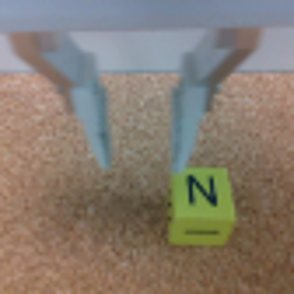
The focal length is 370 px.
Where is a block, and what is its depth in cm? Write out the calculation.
Pixel: (201, 208)
Opposite edges: (201, 169), (201, 243)
Span in the image = 243 - 169 = 74 px
Physical span ~ 4.4 cm
Depth = focal length * physical span / span in the image = 370 * 4.4 / 74 = 22.0 cm
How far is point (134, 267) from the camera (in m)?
0.22
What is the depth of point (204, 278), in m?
0.22
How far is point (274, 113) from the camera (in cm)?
30.7
